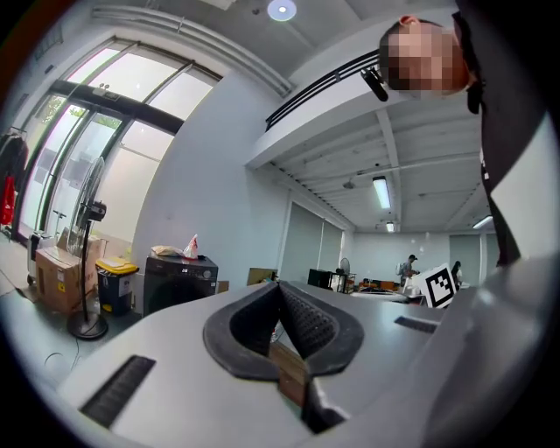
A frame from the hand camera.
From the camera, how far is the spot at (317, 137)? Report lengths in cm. 162.0 cm.
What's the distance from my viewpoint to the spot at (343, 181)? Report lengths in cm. 247.0 cm.
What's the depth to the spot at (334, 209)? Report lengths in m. 3.985 m.
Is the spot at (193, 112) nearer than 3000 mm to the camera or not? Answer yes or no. Yes.
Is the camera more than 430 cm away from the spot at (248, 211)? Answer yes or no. No.
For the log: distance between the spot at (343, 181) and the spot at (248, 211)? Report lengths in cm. 193.8 cm.
